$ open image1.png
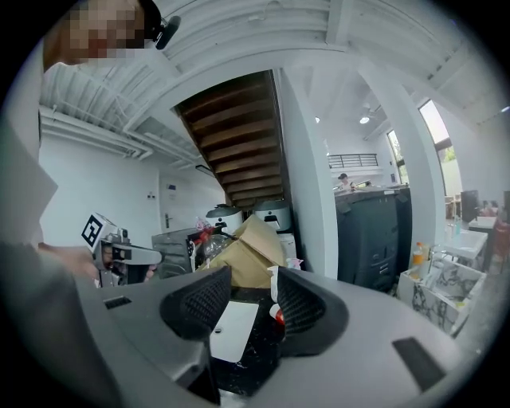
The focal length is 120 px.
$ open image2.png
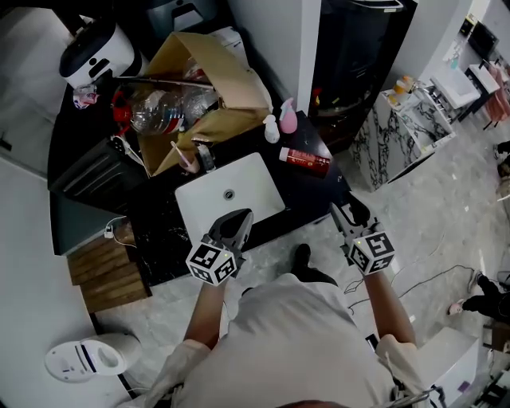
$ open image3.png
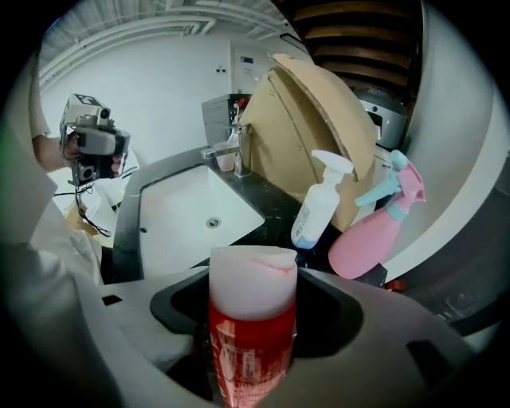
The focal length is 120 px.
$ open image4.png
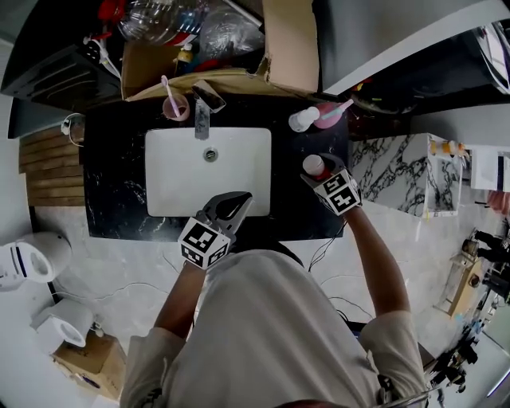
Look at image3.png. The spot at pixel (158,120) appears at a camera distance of 3.8 ft.
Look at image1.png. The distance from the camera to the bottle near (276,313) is 1.1 ft.
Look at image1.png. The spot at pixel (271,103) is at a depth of 4.1 ft.
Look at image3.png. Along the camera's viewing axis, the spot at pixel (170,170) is 1.5 ft out.
